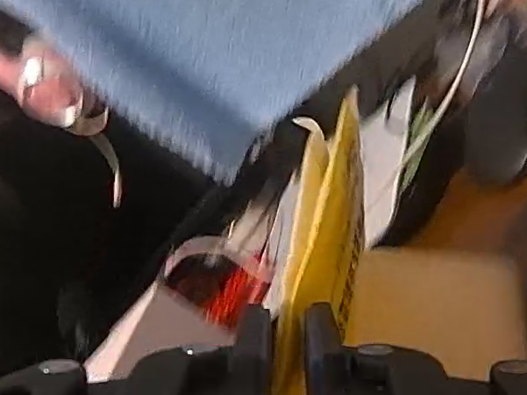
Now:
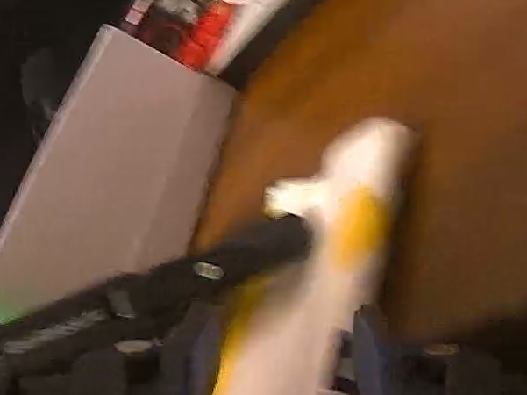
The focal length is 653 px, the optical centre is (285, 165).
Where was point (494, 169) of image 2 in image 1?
out of view
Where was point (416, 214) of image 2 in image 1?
out of view
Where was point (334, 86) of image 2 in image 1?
hidden
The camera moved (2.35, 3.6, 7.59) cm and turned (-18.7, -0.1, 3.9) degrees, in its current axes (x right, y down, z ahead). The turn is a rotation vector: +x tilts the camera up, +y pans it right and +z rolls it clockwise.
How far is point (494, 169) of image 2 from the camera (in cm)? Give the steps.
In image 1: out of view, so can't triangulate
Estimated depth ≈ 18.4 cm
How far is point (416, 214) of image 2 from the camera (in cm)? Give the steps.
In image 1: out of view, so can't triangulate
Estimated depth ≈ 21.1 cm
